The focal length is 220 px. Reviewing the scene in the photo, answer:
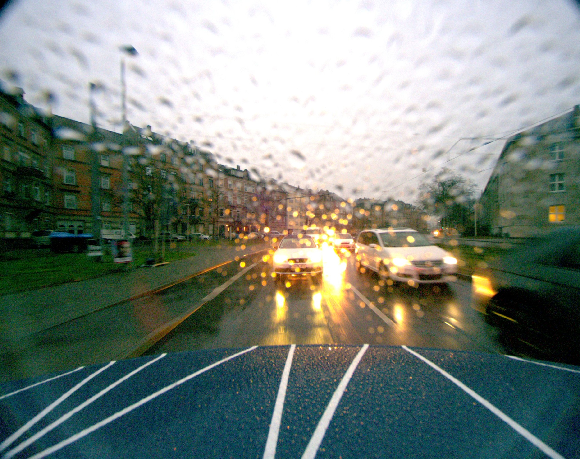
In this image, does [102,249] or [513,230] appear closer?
[102,249]

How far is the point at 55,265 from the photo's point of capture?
10.5 metres

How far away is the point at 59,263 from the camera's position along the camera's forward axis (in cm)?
1098

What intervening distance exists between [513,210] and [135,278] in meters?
38.2

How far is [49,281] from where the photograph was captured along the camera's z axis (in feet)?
23.8

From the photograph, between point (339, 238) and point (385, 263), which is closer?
point (385, 263)

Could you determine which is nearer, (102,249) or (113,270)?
(113,270)

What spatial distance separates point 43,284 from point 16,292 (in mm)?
966

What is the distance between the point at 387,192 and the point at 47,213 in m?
44.1

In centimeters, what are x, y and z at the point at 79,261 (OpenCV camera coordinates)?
(-1164, 179, 1218)

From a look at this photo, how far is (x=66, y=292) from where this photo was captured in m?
5.86

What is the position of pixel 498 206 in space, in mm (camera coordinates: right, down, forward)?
(34615, -3753, 35098)

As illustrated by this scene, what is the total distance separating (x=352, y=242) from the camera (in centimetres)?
1674

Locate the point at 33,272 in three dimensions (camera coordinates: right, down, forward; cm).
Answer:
(-1059, 178, 909)

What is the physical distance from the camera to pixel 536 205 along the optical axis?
24.9 meters

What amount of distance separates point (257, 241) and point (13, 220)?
27643 millimetres

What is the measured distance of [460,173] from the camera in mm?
50694

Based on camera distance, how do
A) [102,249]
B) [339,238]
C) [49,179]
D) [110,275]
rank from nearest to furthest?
[110,275]
[102,249]
[339,238]
[49,179]

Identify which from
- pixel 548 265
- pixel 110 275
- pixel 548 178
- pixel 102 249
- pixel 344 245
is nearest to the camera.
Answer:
pixel 548 265

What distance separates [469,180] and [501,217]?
69.7ft

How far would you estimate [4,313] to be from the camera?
14.5 ft

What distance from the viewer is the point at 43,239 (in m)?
24.1

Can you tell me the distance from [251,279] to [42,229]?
123ft
